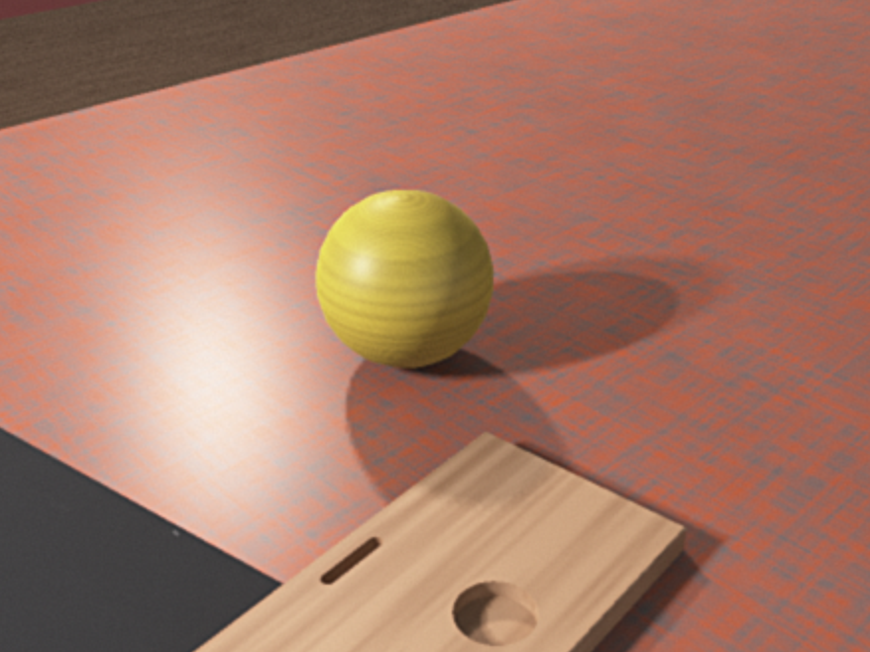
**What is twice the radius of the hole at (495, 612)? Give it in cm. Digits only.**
2.3

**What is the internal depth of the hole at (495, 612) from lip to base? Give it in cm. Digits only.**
0.6

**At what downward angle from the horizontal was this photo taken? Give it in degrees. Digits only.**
31

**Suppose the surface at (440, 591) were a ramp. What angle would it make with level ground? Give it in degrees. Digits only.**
0

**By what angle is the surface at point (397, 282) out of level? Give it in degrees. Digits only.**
64

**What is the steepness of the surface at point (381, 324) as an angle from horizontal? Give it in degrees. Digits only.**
88

